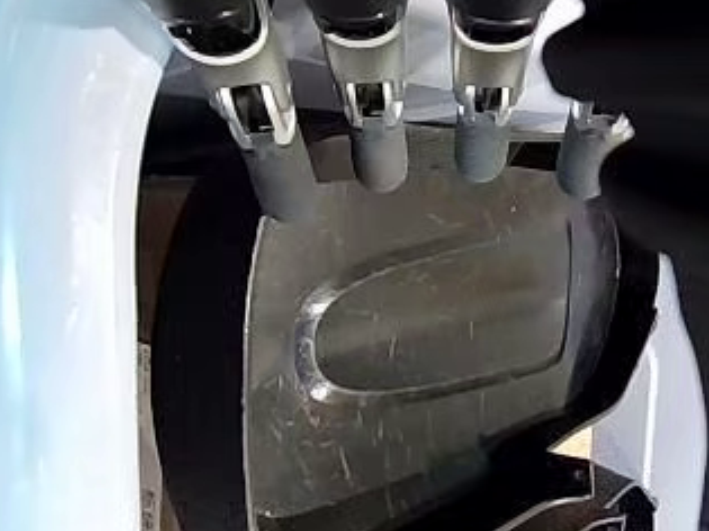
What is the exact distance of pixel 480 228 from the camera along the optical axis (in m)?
0.265

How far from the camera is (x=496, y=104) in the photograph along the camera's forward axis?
15.2 cm

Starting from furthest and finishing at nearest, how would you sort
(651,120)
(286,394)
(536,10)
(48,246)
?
1. (286,394)
2. (536,10)
3. (48,246)
4. (651,120)

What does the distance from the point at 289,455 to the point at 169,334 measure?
0.063 m

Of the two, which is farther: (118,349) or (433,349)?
(433,349)

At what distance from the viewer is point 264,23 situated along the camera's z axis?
0.351 feet

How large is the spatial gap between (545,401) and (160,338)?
0.665 feet

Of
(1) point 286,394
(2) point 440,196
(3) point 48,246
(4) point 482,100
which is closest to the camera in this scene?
(3) point 48,246

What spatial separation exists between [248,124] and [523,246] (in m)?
0.186

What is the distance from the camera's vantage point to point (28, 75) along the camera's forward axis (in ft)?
0.314

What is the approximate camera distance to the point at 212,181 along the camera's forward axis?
6.39 inches

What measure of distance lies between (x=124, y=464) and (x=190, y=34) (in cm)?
6.1

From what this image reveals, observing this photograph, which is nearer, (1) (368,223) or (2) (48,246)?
(2) (48,246)

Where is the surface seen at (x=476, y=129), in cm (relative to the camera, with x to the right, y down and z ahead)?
(2.8, -3.1, 16.0)

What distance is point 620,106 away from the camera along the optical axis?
0.060 metres

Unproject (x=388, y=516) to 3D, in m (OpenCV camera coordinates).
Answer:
(0.011, 0.082, 0.223)

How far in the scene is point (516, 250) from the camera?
11.35 inches

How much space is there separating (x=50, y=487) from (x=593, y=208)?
0.298m

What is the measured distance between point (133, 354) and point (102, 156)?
28mm

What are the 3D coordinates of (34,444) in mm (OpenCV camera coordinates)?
(-42, 24, 96)

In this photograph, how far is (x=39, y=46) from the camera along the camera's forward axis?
9.6 cm

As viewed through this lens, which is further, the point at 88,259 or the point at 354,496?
the point at 354,496

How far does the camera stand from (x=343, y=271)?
0.706ft
